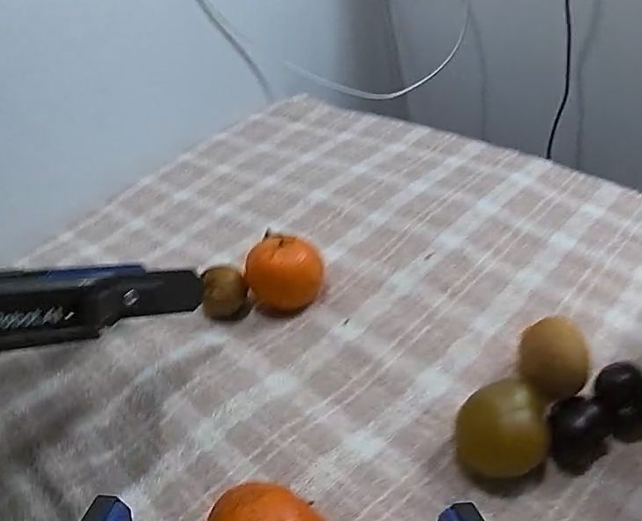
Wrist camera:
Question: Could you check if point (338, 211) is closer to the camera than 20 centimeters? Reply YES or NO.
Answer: NO

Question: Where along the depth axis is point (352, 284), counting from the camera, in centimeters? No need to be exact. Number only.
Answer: 27

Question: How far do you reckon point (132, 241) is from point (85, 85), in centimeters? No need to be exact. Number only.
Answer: 14

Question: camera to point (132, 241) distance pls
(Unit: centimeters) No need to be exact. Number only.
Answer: 35

